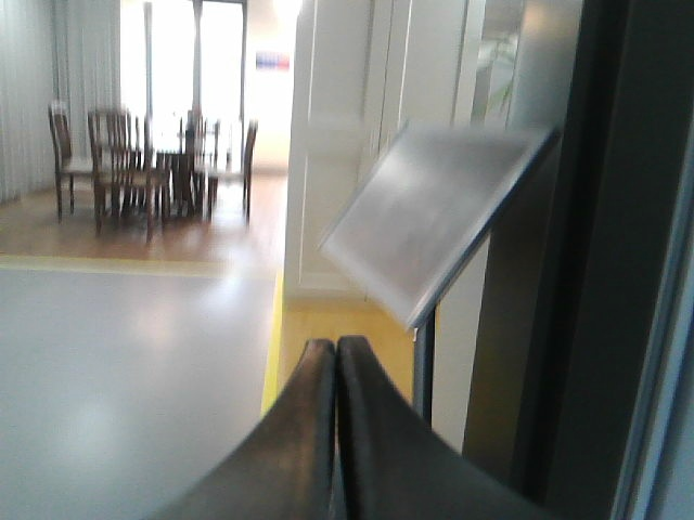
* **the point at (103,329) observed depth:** 100.0 in
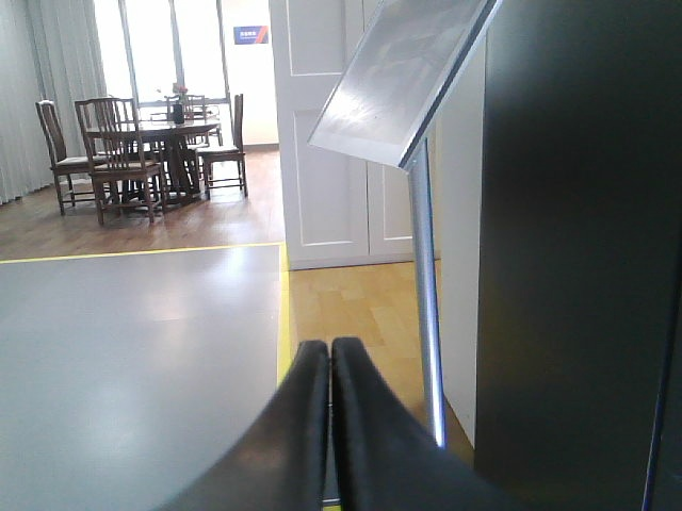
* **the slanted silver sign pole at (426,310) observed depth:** 24.7 in
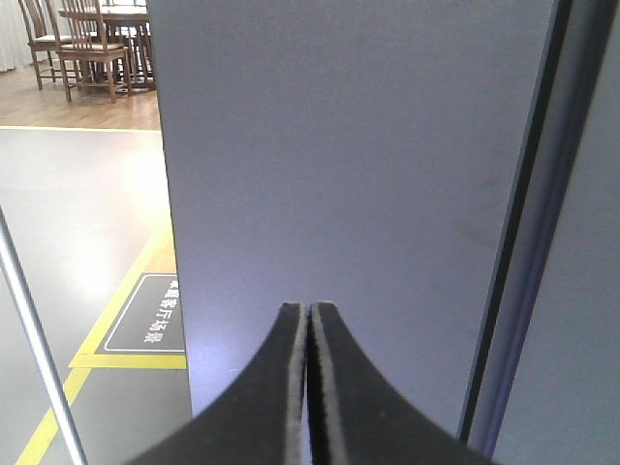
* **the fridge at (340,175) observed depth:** 21.1 in
